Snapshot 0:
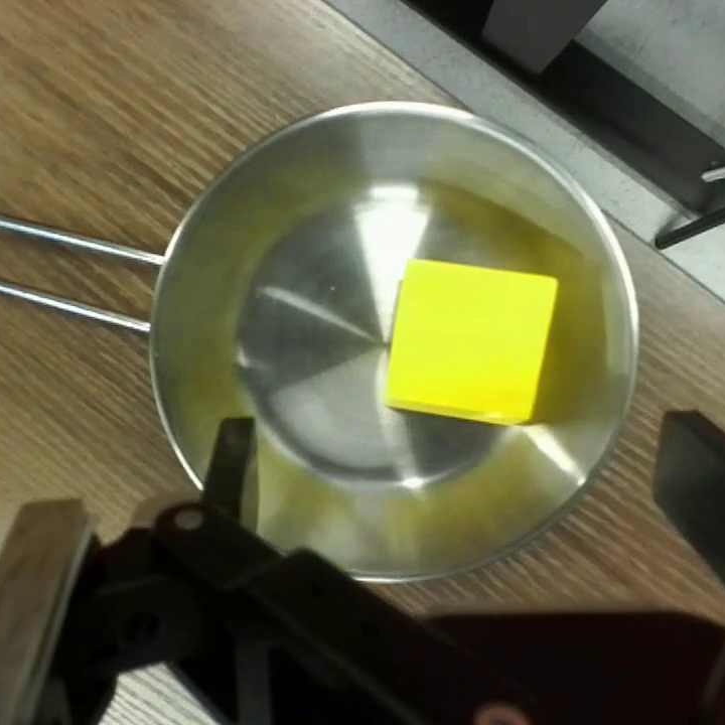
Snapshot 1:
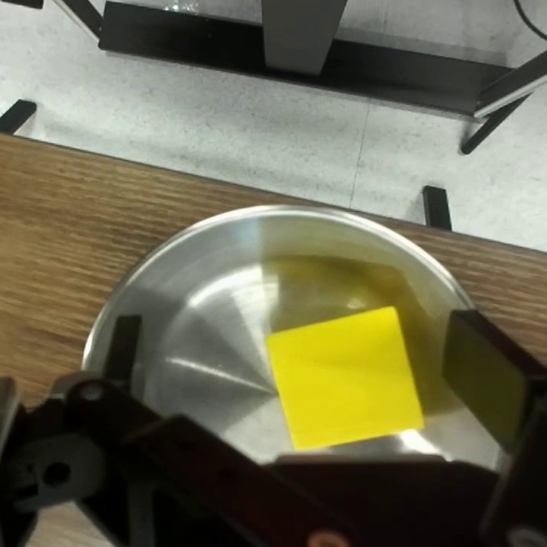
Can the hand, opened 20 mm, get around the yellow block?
Nope.
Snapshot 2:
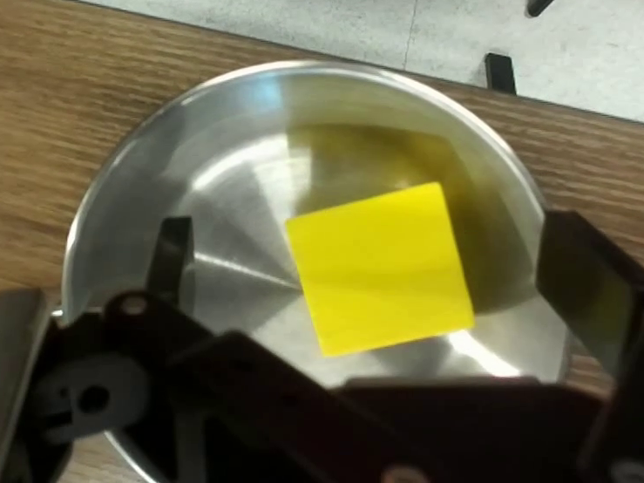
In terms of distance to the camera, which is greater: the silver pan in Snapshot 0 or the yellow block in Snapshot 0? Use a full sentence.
Of the silver pan in Snapshot 0 and the yellow block in Snapshot 0, the one farther from the camera is the silver pan.
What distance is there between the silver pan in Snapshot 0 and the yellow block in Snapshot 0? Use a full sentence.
A straight line from the silver pan in Snapshot 0 to the yellow block in Snapshot 0 would be 55 mm long.
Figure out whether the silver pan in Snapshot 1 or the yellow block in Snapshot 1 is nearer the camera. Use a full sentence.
The nearer to the camera, of the yellow block in Snapshot 1 and the silver pan in Snapshot 1, is the yellow block.
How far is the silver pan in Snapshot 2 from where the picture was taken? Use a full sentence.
The silver pan in Snapshot 2 appears at a camera distance of 191 mm.
